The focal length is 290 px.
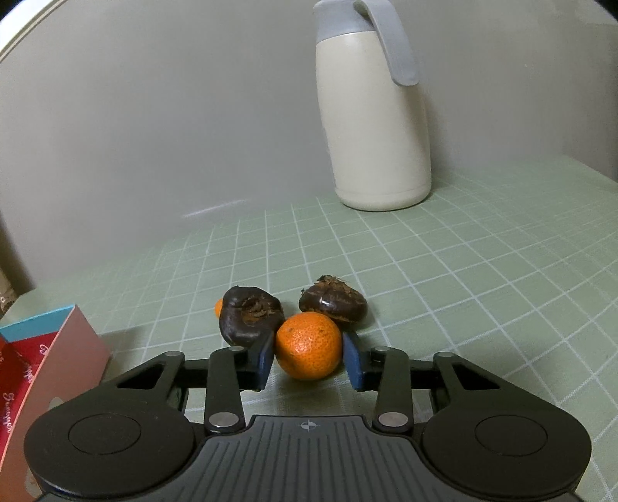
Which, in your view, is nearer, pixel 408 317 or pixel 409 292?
pixel 408 317

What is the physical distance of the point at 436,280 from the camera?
0.682ft

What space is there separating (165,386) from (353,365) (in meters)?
0.071

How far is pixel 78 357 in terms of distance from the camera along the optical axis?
0.161 meters

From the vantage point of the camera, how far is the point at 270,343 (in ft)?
0.432

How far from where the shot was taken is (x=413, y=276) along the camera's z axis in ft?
0.715

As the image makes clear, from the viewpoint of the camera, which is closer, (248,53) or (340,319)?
(340,319)

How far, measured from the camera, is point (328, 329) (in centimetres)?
14.8

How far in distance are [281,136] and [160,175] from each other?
196mm

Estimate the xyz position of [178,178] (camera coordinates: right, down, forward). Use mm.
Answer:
(-198, -135, 399)

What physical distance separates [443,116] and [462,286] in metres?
0.334

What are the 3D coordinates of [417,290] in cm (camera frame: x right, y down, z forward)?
(8.1, 1.8, 20.3)

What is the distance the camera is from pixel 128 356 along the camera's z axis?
0.203 m

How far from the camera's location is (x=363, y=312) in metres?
0.174

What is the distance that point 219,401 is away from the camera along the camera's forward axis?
69 millimetres

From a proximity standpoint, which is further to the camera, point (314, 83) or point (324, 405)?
point (314, 83)

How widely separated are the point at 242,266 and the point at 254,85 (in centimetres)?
26.1

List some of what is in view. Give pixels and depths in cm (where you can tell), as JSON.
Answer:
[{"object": "table", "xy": [483, 270], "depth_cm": 20.2}, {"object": "jug", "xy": [373, 116], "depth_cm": 26.3}, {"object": "box", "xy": [46, 363]}, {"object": "tangerine", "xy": [309, 346], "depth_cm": 14.1}]
